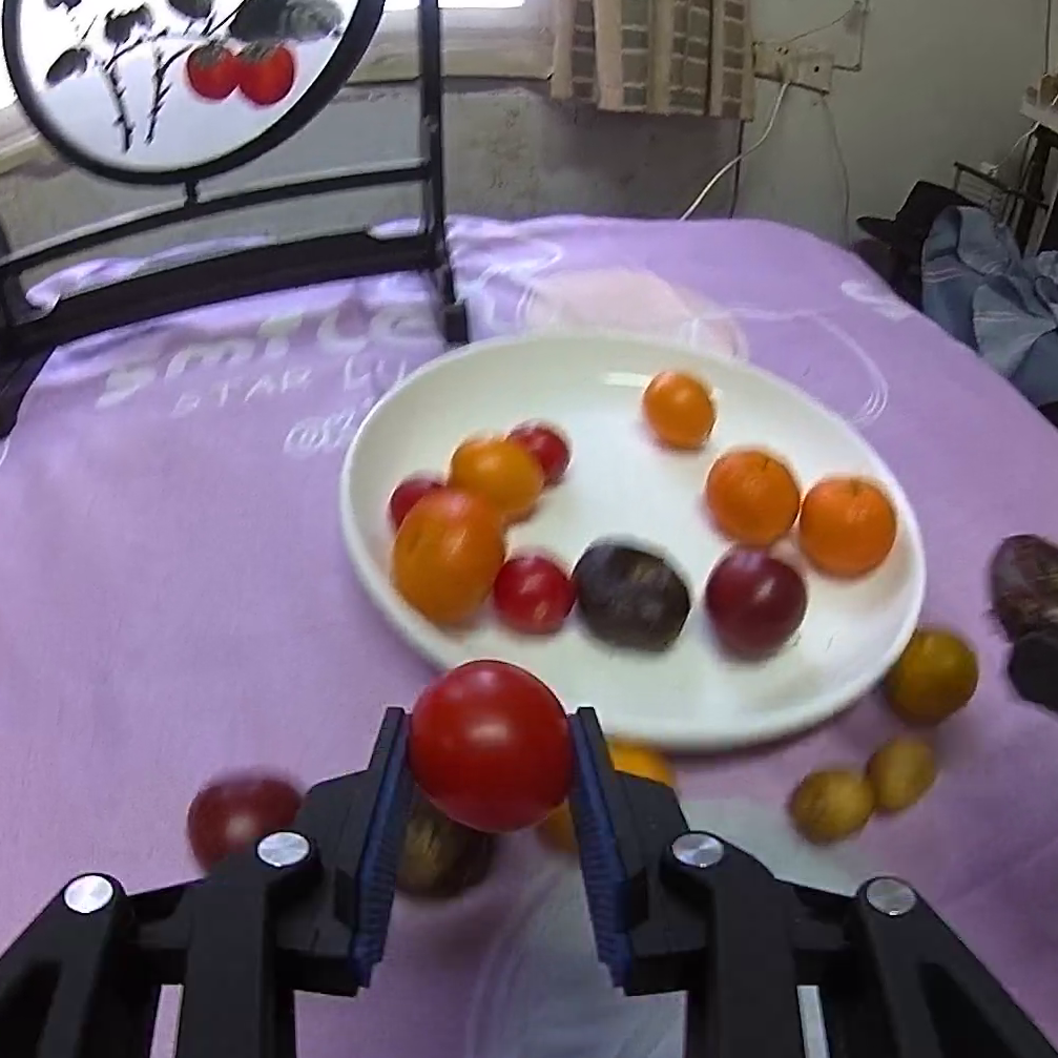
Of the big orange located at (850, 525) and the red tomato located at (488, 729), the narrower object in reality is the red tomato.
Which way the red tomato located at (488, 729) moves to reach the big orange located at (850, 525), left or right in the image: right.
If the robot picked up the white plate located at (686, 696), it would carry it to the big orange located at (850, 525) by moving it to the right in the frame.
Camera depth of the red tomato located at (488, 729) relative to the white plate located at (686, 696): closer.
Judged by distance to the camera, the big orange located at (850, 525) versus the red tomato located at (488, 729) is farther.
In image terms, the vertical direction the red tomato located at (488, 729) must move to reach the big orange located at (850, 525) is up.
